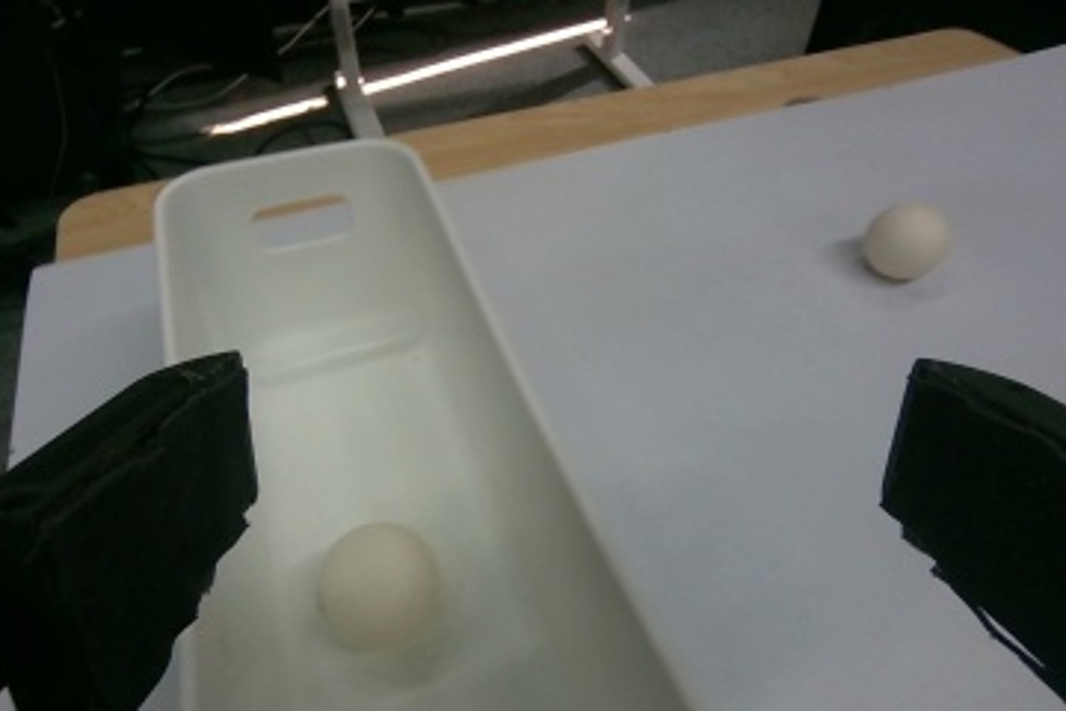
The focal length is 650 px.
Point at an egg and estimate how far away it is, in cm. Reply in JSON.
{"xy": [380, 588], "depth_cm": 19.9}
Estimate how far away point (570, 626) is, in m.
0.211
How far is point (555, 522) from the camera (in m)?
0.184
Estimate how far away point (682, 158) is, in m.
0.428
